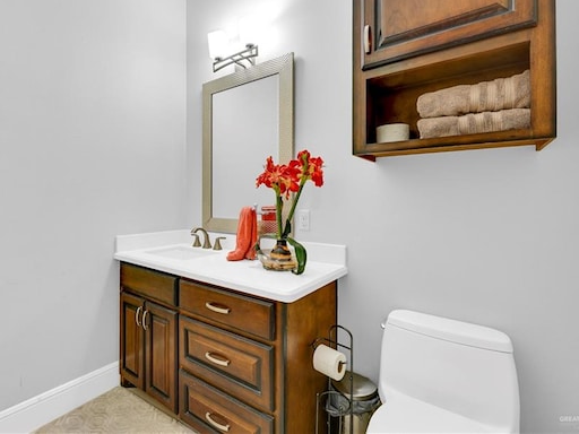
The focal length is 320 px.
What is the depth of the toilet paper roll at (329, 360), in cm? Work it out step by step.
Edge pixels: (312, 355), (346, 370)
Actual size ≈ 14.8 cm
Size in pixels = √((346 − 312)² + (370 − 355)²) = 37 px
Distance = focal length × actual size ÷ size in pixels = 320 × 14.8 ÷ 37 = 128.0 cm
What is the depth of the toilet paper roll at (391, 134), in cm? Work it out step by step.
Edge pixels: (376, 134), (410, 131)
Actual size ≈ 14.1 cm
Size in pixels = √((410 − 376)² + (134 − 131)²) = 34 px
Distance = focal length × actual size ÷ size in pixels = 320 × 14.1 ÷ 34 = 132.7 cm
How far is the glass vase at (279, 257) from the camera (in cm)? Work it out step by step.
Edge pixels: (257, 256), (294, 256)
Actual size ≈ 17.6 cm
Size in pixels = 294 − 257 = 37 px
Distance = focal length × actual size ÷ size in pixels = 320 × 17.6 ÷ 37 = 152.2 cm
